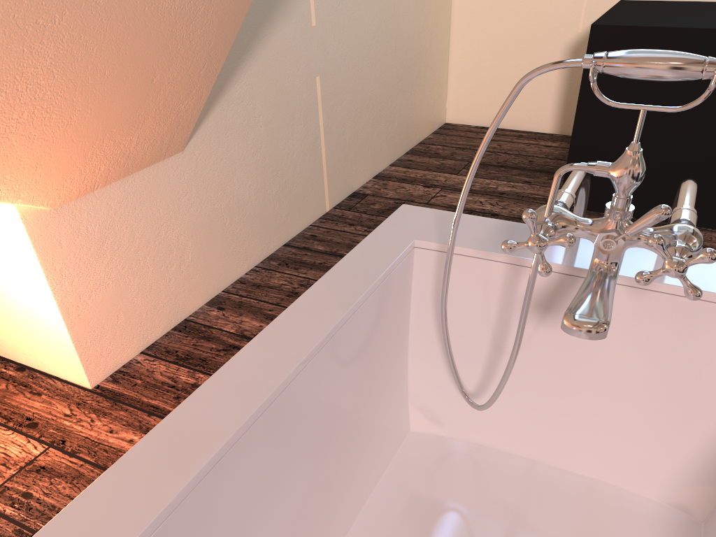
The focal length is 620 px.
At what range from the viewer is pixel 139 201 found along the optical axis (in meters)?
1.82

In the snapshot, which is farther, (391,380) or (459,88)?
(459,88)

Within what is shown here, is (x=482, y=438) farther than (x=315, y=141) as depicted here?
No

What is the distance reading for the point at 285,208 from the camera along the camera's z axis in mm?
2549

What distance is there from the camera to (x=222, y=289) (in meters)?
2.29

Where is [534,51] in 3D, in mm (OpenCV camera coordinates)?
(1024, -1403, 3594)

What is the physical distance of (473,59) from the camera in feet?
12.4

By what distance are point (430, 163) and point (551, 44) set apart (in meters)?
1.01

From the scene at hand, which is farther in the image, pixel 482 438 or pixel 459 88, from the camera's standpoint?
pixel 459 88

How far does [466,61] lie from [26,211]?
118 inches

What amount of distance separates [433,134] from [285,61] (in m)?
1.71

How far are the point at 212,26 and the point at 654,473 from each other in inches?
53.3

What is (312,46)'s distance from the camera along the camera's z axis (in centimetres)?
245

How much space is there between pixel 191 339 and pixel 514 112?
2667 millimetres

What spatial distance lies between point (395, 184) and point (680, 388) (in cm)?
228

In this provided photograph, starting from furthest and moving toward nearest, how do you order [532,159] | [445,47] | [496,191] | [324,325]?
[445,47], [532,159], [496,191], [324,325]

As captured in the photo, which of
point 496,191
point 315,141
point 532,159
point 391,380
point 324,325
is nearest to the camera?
point 324,325

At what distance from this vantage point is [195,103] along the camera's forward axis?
5.71 ft

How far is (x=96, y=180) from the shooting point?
163 centimetres

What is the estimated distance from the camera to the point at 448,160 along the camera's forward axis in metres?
3.43

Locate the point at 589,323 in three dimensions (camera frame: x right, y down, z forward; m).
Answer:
(0.27, 0.04, 0.73)

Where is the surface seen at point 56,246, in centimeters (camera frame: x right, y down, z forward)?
(-78, -12, 160)

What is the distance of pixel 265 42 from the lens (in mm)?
2182
